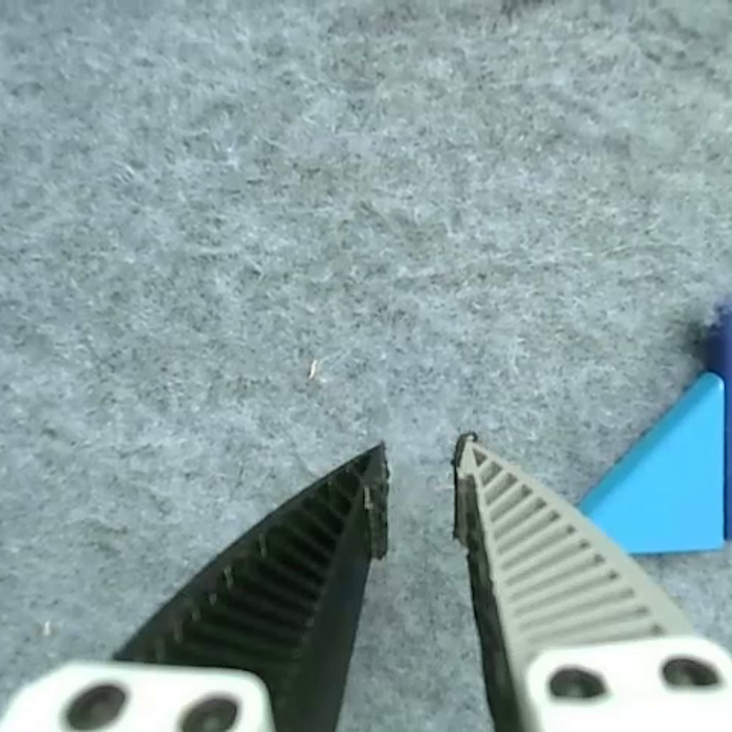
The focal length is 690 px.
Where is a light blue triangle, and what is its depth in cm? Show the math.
Location: (659, 502)
Opposite edges: (643, 438), (723, 515)
Size in pixels = √((723 − 643)² + (515 − 438)²) = 111 px
True size ≈ 2.1 cm
Depth = focal length × true size / size in pixels = 690 × 2.1 / 111 = 13.1 cm
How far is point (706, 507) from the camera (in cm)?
13.2
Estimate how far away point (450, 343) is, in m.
0.136
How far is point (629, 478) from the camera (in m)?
0.132
